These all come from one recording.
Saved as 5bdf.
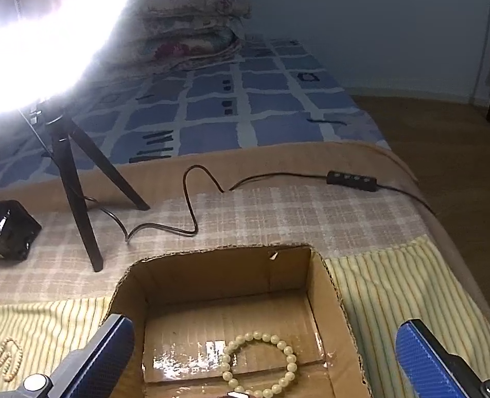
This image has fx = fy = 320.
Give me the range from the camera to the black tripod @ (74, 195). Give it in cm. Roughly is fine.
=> The black tripod @ (74, 195) sits 32 cm from the camera.
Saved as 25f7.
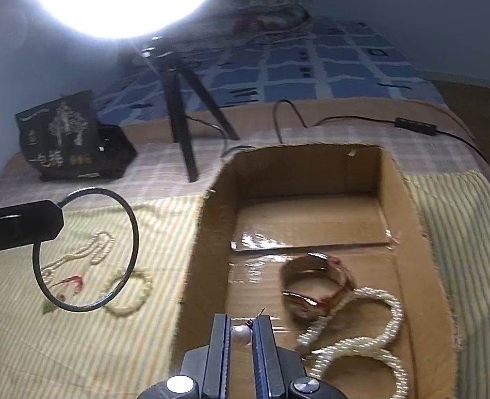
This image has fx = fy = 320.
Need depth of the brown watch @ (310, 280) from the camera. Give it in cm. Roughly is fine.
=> The distance between the lens and the brown watch @ (310, 280) is 27 cm.
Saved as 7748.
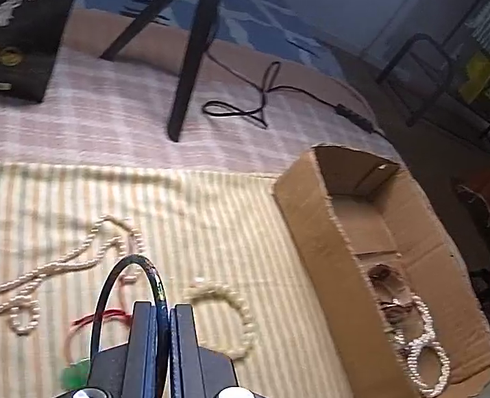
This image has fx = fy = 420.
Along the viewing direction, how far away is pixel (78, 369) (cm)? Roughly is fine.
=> From the viewpoint of this photo, pixel (78, 369) is 21 cm away.
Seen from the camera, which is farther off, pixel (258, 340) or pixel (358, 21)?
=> Of the pair pixel (258, 340) and pixel (358, 21), the one farther out is pixel (358, 21).
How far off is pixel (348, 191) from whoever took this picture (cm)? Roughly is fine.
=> Along the camera's viewing axis, pixel (348, 191) is 47 cm out.
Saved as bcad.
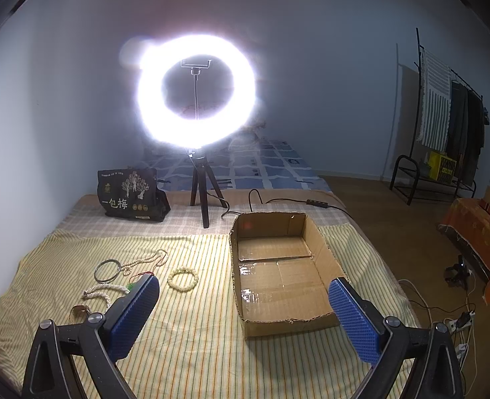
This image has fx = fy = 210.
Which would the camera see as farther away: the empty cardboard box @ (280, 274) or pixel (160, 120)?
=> Given the empty cardboard box @ (280, 274) and pixel (160, 120), the farther one from the lens is pixel (160, 120).
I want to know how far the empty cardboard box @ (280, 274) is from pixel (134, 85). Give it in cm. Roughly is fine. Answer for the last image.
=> As the crow flies, the empty cardboard box @ (280, 274) to pixel (134, 85) is 127 cm.
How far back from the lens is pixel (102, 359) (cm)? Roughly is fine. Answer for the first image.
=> The picture puts pixel (102, 359) at a depth of 8 cm.
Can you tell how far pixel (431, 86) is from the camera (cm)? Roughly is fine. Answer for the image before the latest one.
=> Looking through the camera, pixel (431, 86) is about 243 cm away.
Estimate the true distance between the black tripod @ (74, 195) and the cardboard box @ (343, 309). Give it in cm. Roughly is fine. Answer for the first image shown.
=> In the real scene, the black tripod @ (74, 195) and the cardboard box @ (343, 309) are separated by 30 cm, point to point.
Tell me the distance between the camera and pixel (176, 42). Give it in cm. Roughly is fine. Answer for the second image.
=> Pixel (176, 42) has a depth from the camera of 106 cm.
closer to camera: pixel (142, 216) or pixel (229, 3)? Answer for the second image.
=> Of pixel (142, 216) and pixel (229, 3), the shallower in depth is pixel (142, 216).
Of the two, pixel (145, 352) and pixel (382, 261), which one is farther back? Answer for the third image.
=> For pixel (145, 352) versus pixel (382, 261), the deeper object is pixel (382, 261).
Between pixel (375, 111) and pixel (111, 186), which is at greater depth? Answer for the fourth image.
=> For pixel (375, 111) versus pixel (111, 186), the deeper object is pixel (375, 111).
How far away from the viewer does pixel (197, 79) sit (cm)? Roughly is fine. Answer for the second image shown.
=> Measured from the camera, pixel (197, 79) is 43 cm away.
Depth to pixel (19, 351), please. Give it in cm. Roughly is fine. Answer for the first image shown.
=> From the lens, pixel (19, 351) is about 24 cm away.
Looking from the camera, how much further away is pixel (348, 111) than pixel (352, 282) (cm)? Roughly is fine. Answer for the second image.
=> The range offset of pixel (348, 111) beyond pixel (352, 282) is 28 cm.
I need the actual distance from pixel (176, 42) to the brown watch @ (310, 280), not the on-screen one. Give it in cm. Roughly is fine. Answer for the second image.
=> The estimated distance from the brown watch @ (310, 280) to pixel (176, 42) is 108 cm.
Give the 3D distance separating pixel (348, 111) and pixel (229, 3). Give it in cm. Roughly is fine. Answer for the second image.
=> The estimated distance from pixel (229, 3) to pixel (348, 111) is 73 cm.
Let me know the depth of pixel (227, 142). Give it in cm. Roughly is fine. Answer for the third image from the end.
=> The distance from the camera to pixel (227, 142) is 49 cm.
